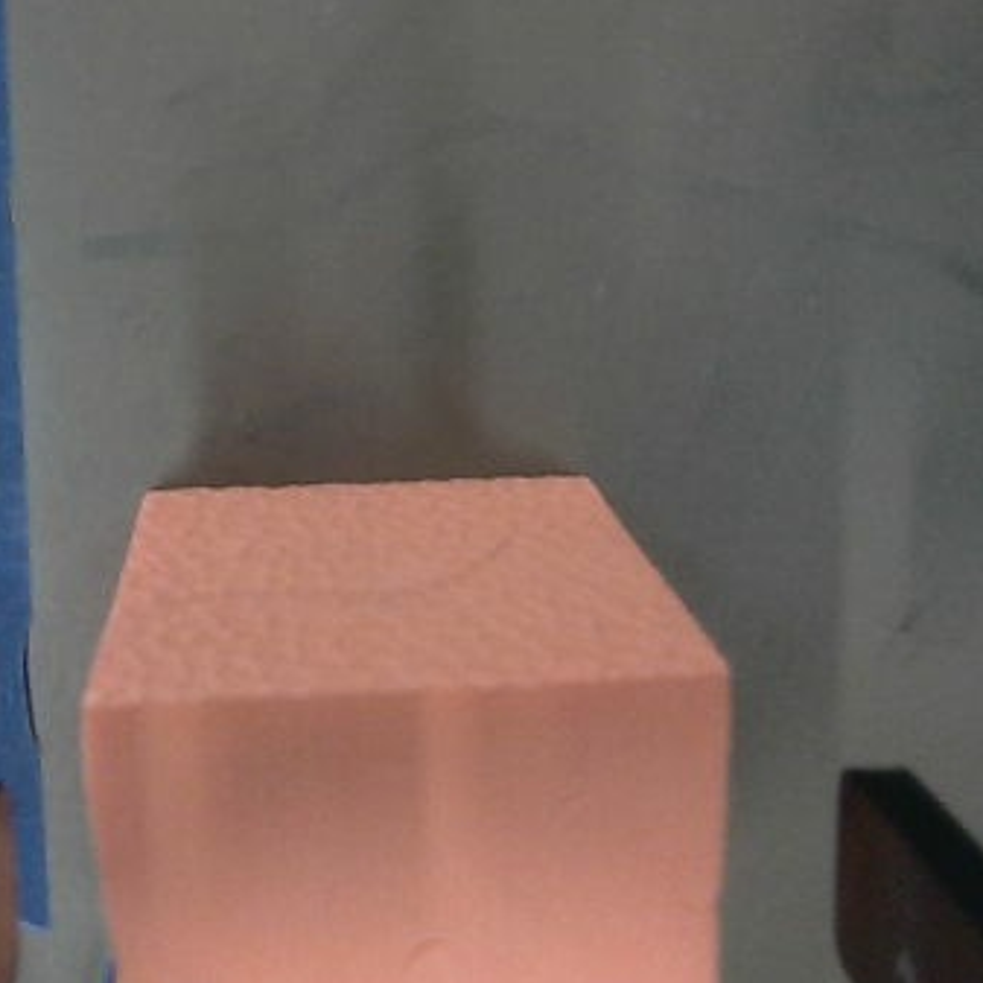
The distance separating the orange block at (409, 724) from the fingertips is 4.2cm.
